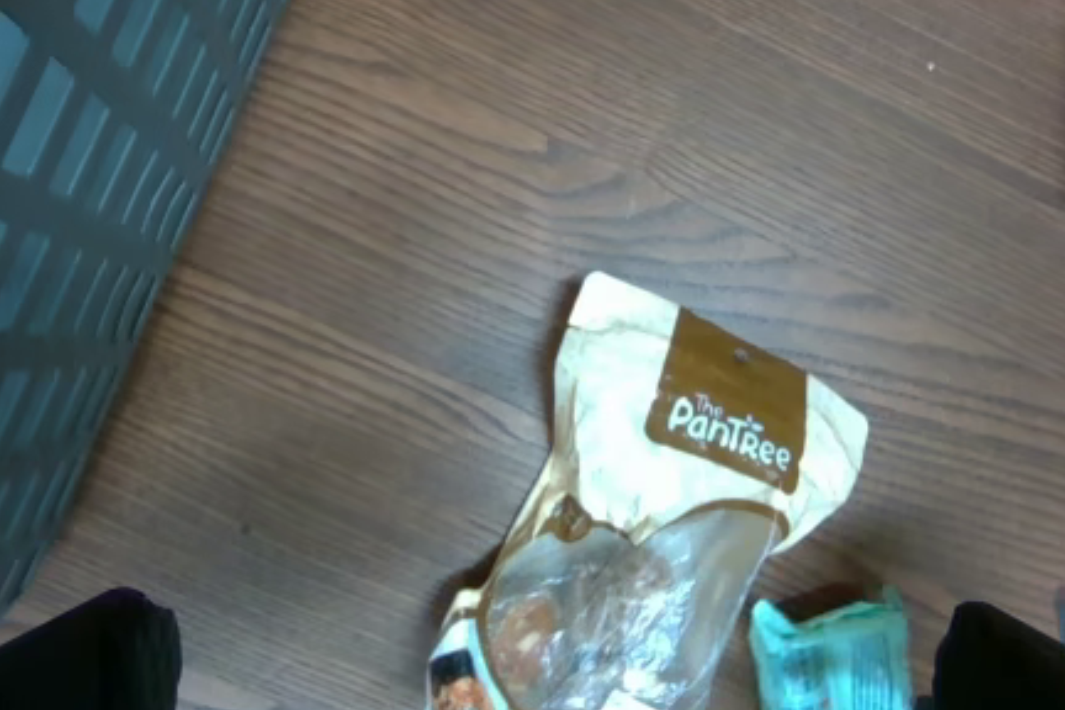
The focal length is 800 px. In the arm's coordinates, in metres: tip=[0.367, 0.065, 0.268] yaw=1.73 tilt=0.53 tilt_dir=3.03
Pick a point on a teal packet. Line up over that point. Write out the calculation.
Teal packet: pixel (834, 656)
Spot straight below the gripper: (456, 460)
Offset right in the image ≈ 0.167 m
Offset up in the image ≈ -0.085 m
Image right, in the arm's axes = (cos(yaw), sin(yaw)) = (cos(1.73), sin(1.73)) = (-0.159, 0.987)
Image up, in the arm's axes = (-sin(yaw), cos(yaw)) = (-0.987, -0.159)
Move = offset right * image right + offset up * image up = 0.167 * (-0.159, 0.987) + (-0.085) * (-0.987, -0.159) = (0.057, 0.178) m
New position = tip + move = (0.367, 0.065) + (0.057, 0.178) = (0.424, 0.243) m
Length of the move = sqrt(0.057^2 + 0.178^2) = 0.187 m
Lined up already (within 0.02 m)? 0.187 >= 0.02, so no
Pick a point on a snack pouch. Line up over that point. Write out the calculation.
Snack pouch: pixel (708, 442)
Spot straight below the gripper: (456, 460)
Offset right in the image ≈ 0.102 m
Offset up in the image ≈ 0.011 m
Image right, in the arm's axes = (cos(yaw), sin(yaw)) = (cos(1.73), sin(1.73)) = (-0.159, 0.987)
Image up, in the arm's axes = (-sin(yaw), cos(yaw)) = (-0.987, -0.159)
Move = offset right * image right + offset up * image up = 0.102 * (-0.159, 0.987) + 0.011 * (-0.987, -0.159) = (-0.027, 0.099) m
New position = tip + move = (0.367, 0.065) + (-0.027, 0.099) = (0.340, 0.164) m
Length of the move = sqrt((-0.027)^2 + 0.099^2) = 0.103 m
Lined up already (within 0.02 m)? 0.103 >= 0.02, so no
